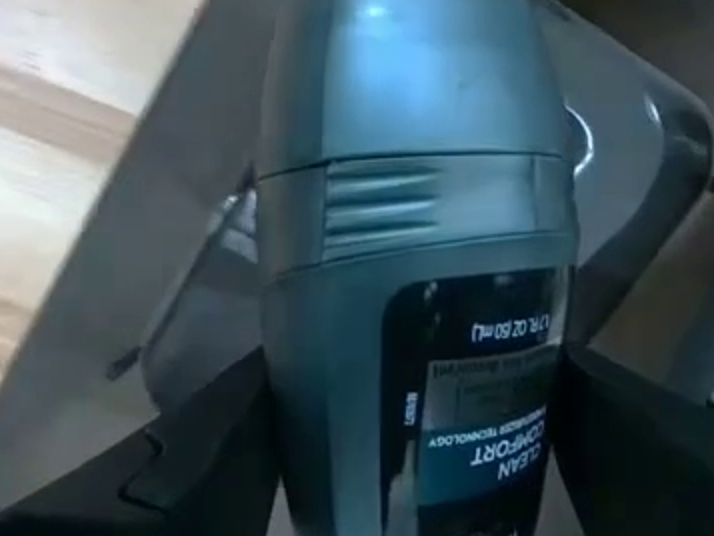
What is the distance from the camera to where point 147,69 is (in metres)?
0.197

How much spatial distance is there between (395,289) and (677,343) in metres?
0.159

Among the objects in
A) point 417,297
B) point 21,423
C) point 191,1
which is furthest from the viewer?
point 21,423

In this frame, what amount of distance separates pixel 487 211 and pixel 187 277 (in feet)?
0.485

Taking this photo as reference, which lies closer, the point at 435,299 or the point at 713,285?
the point at 435,299

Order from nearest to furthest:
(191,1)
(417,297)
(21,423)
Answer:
(417,297) → (191,1) → (21,423)

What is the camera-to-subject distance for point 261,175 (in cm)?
9.0

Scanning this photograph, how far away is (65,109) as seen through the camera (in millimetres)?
201

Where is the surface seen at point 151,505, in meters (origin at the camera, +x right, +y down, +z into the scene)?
(-0.019, 0.022, 0.059)

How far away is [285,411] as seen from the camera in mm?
90

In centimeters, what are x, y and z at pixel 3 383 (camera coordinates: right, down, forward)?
(-12.0, 3.9, 22.3)

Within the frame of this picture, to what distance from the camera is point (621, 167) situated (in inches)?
7.68

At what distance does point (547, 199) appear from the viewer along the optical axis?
8.4 cm

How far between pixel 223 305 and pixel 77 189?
5.8 cm

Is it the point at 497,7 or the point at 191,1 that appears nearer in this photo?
the point at 497,7

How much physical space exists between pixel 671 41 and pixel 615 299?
78 mm

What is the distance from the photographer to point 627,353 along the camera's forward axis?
0.207 metres

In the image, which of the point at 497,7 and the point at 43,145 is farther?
the point at 43,145

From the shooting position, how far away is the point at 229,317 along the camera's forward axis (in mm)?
212

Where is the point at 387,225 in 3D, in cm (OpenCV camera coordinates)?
(0.4, -0.5, 8.0)

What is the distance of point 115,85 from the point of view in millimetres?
198

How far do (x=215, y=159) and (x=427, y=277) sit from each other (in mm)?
136

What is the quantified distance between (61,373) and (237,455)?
0.167 meters
